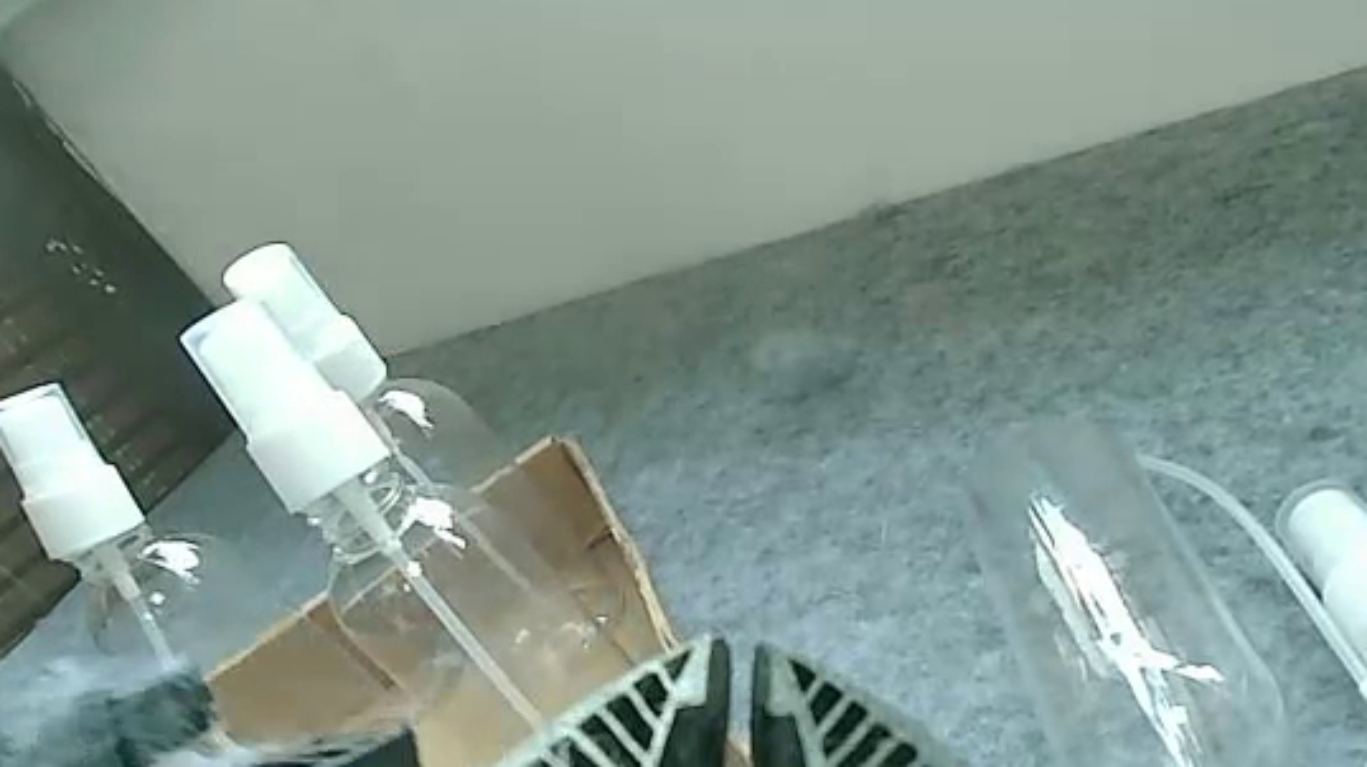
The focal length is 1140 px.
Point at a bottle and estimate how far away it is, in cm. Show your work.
Pixel: (425, 422)
Endpoints: (251, 253), (614, 615)
Apparent span = sqrt((614 - 251)^2 + (615 - 253)^2) = 513 px
Actual span ≈ 14.4 cm
Distance = focal length * actual span / apparent span = 1140 * 14.4 / 513 = 32.0 cm
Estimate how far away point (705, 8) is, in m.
0.455
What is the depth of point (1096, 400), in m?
0.318
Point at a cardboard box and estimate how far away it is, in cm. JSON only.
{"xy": [303, 676], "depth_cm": 36.7}
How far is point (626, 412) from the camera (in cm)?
45.7
